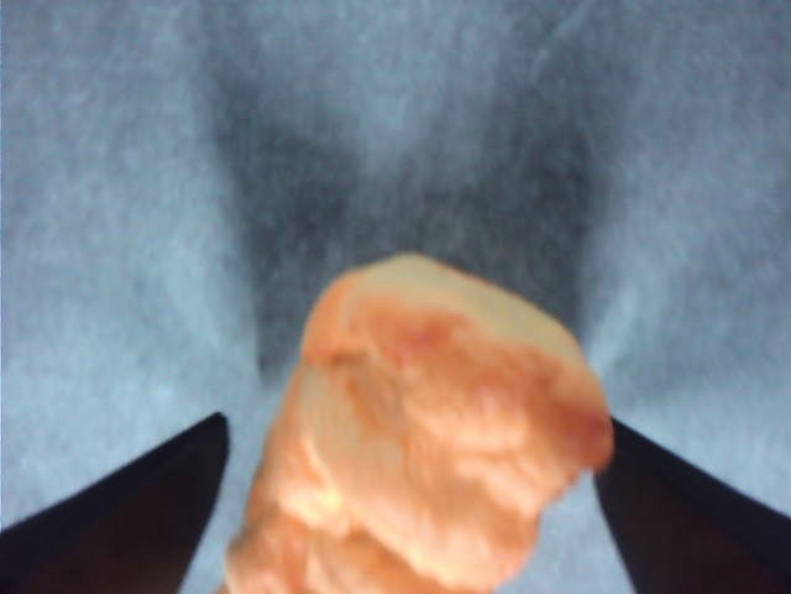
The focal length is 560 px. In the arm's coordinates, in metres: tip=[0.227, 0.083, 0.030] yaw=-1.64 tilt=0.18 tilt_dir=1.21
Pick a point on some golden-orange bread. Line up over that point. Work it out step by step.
Golden-orange bread: pixel (443, 411)
Going straight down, the gripper lands at: (409, 429)
Gap right in the picture ~ 0.010 m
Gap up in the picture ~ 0.024 m
Picture right, in the arm's axes = (cos(yaw), sin(yaw)) = (cos(-1.64), sin(-1.64)) = (-0.069, -0.998)
Picture up, in the arm's axes = (-sin(yaw), cos(yaw)) = (0.998, -0.069)
Move = gap right * picture right + gap up * picture up = 0.010 * (-0.069, -0.998) + 0.024 * (0.998, -0.069) = (0.023, -0.012) m
Target = tip + move = (0.227, 0.083) + (0.023, -0.012) = (0.250, 0.071) m
Length of the move = sqrt(0.023**2 + (-0.012)**2) = 0.026 m
Lined up to begin with (within 0.02 m)? 0.026 >= 0.02, so no
